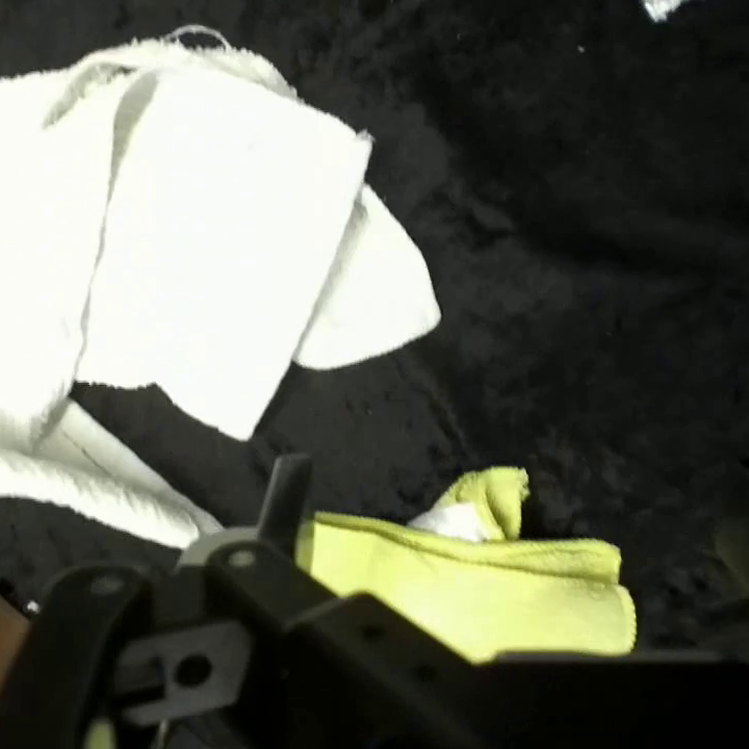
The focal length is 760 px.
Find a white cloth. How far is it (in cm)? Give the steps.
Location: (106, 222)
Opposite edges: (12, 79), (159, 541)
Size in pixels = sqrt((159 - 12)**2 + (541 - 79)**2) = 485 px
True size ~ 21.1 cm
Depth = focal length * true size / size in pixels = 760 * 21.1 / 485 = 33.1 cm
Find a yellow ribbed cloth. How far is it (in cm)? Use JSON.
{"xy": [504, 594], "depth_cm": 32.5}
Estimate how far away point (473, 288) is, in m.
0.317
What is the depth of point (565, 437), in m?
0.328
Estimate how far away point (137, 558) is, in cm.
38.8
